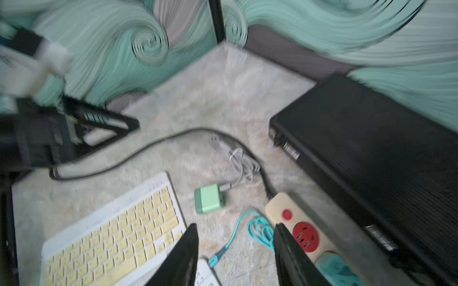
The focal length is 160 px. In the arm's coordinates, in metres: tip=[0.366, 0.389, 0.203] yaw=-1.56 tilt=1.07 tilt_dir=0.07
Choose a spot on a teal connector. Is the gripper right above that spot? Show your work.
Teal connector: at (214, 259)
Spot straight below the gripper: (248, 250)
Error right in the image ≈ -0.053 m
Error up in the image ≈ -0.011 m
Image right, in the arm's axes = (cos(yaw), sin(yaw)) = (cos(-1.56), sin(-1.56)) = (0.011, -1.000)
Image up, in the arm's axes = (-sin(yaw), cos(yaw)) = (1.000, 0.011)
Move = error right · image right + error up · image up = -0.053 · (0.011, -1.000) + (-0.011) · (1.000, 0.011) = (-0.012, 0.053) m
Target = tip + move = (0.366, 0.389) + (-0.012, 0.053) = (0.354, 0.442) m
Length of the move = √((-0.012)² + 0.053²) = 0.054 m
Lined up (within 0.02 m)? 0.054 ≥ 0.02, so no
